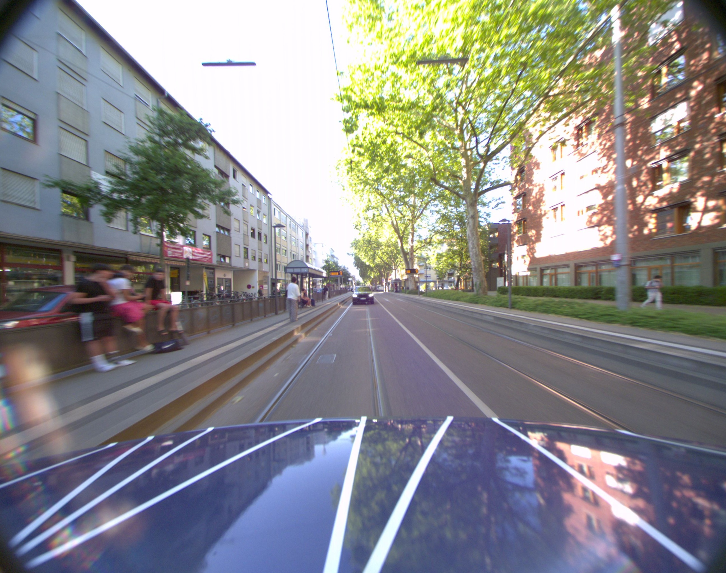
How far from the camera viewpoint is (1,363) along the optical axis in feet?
10.6

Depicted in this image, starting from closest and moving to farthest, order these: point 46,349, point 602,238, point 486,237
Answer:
1. point 46,349
2. point 602,238
3. point 486,237

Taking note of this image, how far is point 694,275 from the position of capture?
49.5ft

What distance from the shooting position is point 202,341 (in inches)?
282

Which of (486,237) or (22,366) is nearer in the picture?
(22,366)

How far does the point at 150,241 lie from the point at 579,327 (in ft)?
67.9

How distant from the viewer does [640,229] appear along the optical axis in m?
17.5

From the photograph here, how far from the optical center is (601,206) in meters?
20.4

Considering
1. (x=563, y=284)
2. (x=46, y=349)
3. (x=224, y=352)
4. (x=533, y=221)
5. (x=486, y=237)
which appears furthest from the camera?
(x=486, y=237)

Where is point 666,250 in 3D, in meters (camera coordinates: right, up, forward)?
(19.06, 2.46, 16.08)

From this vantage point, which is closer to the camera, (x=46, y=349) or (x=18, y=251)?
(x=46, y=349)

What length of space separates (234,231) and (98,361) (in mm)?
25584

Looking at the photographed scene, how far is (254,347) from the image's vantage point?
5969mm

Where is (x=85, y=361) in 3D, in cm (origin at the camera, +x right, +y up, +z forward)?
(-434, -112, 397)

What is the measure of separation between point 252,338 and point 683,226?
24438mm

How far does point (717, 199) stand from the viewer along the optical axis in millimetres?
13690

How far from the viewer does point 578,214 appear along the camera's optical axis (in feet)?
74.1

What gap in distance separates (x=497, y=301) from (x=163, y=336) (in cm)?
1508

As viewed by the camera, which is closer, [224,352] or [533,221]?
[224,352]

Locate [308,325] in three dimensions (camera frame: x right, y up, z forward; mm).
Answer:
(-2108, -1381, 9659)

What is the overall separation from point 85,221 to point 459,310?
19570mm

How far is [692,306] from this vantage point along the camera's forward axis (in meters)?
13.5

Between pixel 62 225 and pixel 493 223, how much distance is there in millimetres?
52335
